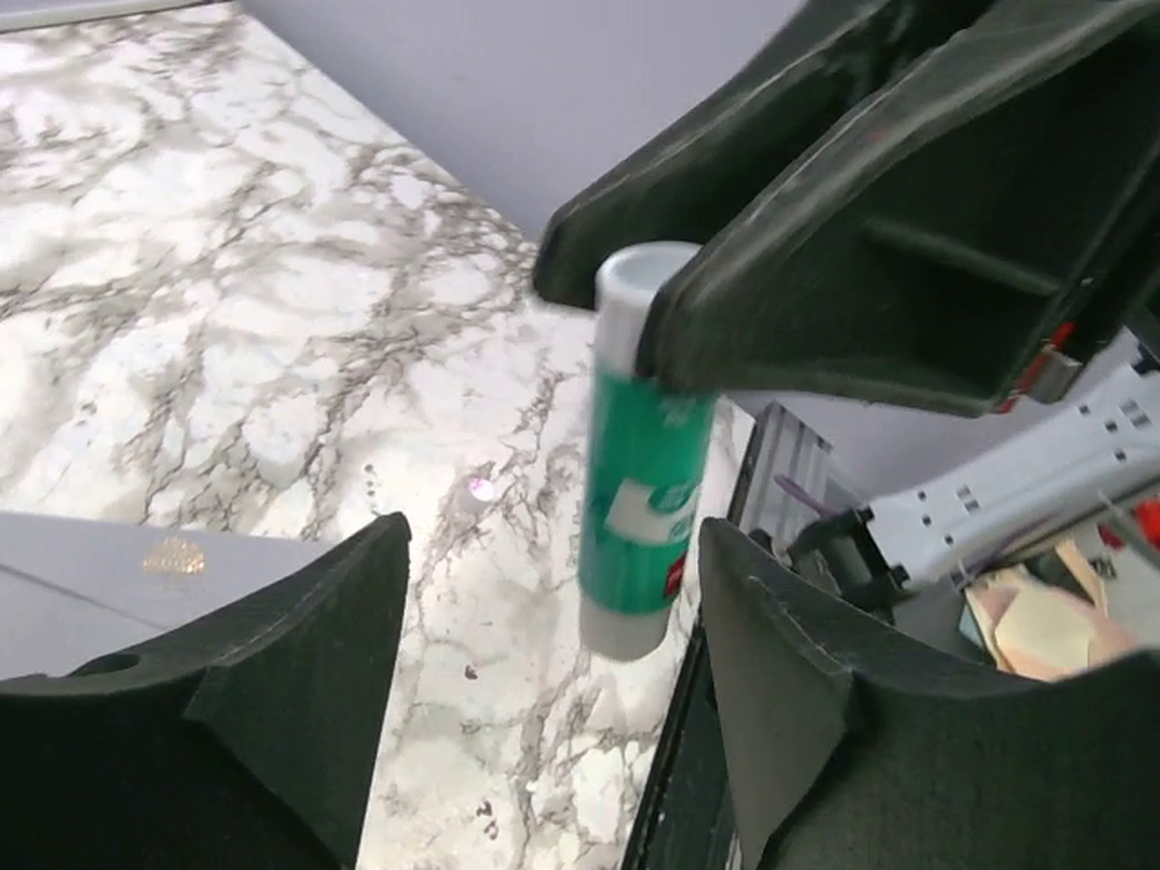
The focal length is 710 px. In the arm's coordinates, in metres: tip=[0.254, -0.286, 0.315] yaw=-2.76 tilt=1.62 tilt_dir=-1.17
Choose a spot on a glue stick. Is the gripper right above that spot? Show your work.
Glue stick: at (649, 434)
Spot straight below the gripper: (553, 533)
Gap right in the picture ≈ -0.013 m (as if seen from straight overhead; perspective puts the point's pixel right of the landing spot)
Gap up in the picture ≈ -0.022 m (as if seen from straight overhead; perspective puts the point's pixel above the landing spot)
Picture right, in the arm's axes = (cos(yaw), sin(yaw)) = (cos(-2.76), sin(-2.76)) = (-0.928, -0.372)
Picture up, in the arm's axes = (-sin(yaw), cos(yaw)) = (0.372, -0.928)
Move = gap right * picture right + gap up * picture up = -0.013 * (-0.928, -0.372) + (-0.022) * (0.372, -0.928) = (0.004, 0.025) m
Target = tip + move = (0.254, -0.286) + (0.004, 0.025) = (0.258, -0.261) m
Length of the move = sqrt(0.004^2 + 0.025^2) = 0.025 m
Lined up (within 0.02 m)? 0.025 >= 0.02, so no
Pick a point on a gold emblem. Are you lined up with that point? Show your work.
Gold emblem: at (174, 557)
Spot straight below the gripper: (553, 533)
Gap right in the picture ≈ -0.088 m
Gap up in the picture ≈ 0.133 m (as if seen from straight overhead; perspective puts the point's pixel below the landing spot)
Picture right, in the arm's axes = (cos(yaw), sin(yaw)) = (cos(-2.76), sin(-2.76)) = (-0.928, -0.372)
Picture up, in the arm's axes = (-sin(yaw), cos(yaw)) = (0.372, -0.928)
Move = gap right * picture right + gap up * picture up = -0.088 * (-0.928, -0.372) + 0.133 * (0.372, -0.928) = (0.131, -0.091) m
Target = tip + move = (0.254, -0.286) + (0.131, -0.091) = (0.385, -0.377) m
Length of the move = sqrt(0.131^2 + (-0.091)^2) = 0.160 m
Lined up (within 0.02 m)? 0.160 >= 0.02, so no
